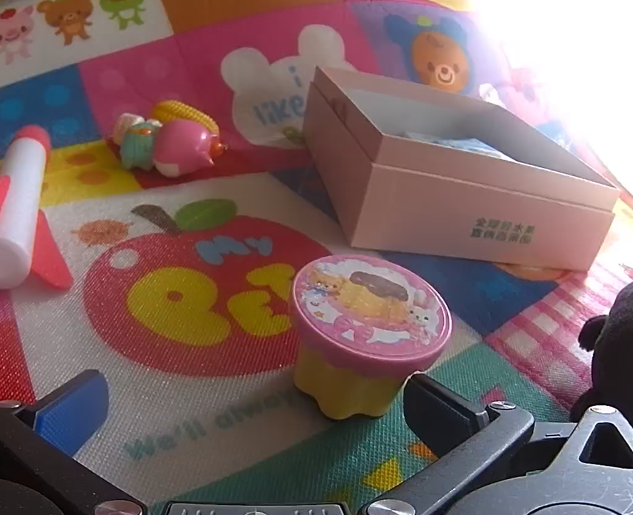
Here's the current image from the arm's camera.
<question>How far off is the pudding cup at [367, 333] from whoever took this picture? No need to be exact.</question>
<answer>138 mm</answer>
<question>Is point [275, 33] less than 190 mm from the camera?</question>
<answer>no</answer>
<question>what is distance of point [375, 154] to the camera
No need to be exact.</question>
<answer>239 mm</answer>
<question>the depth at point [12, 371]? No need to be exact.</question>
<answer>139 mm</answer>
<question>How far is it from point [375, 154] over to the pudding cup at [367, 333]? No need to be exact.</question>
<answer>127 mm</answer>
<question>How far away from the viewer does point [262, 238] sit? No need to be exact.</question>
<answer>255 mm</answer>
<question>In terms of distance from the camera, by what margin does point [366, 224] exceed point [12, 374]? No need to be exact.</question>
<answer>118 mm</answer>
